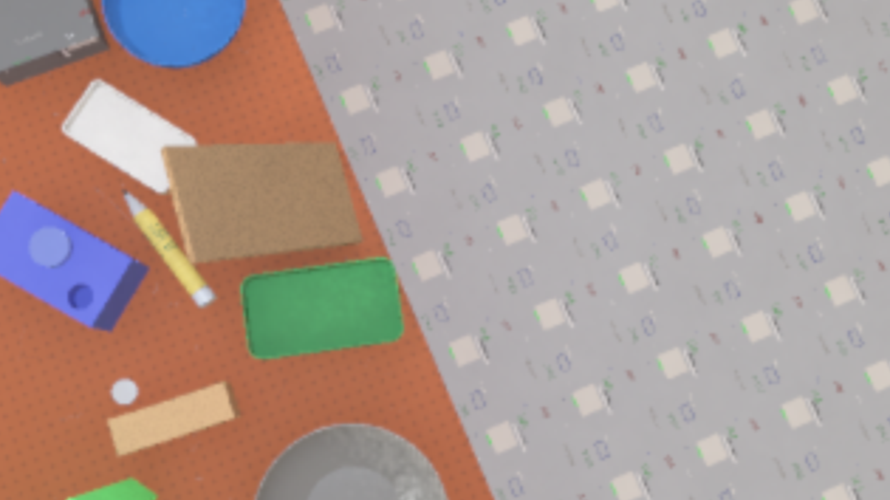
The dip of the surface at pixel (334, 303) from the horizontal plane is 0 deg.
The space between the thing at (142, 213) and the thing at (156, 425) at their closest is 7.3 centimetres.
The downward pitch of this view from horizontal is 81 deg.
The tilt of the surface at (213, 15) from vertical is 90 deg.
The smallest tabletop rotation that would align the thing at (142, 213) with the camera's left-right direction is 52 deg.
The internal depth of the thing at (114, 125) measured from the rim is 1.0 centimetres.
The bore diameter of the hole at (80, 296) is 2.3 centimetres.
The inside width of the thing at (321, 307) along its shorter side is 7.5 centimetres.
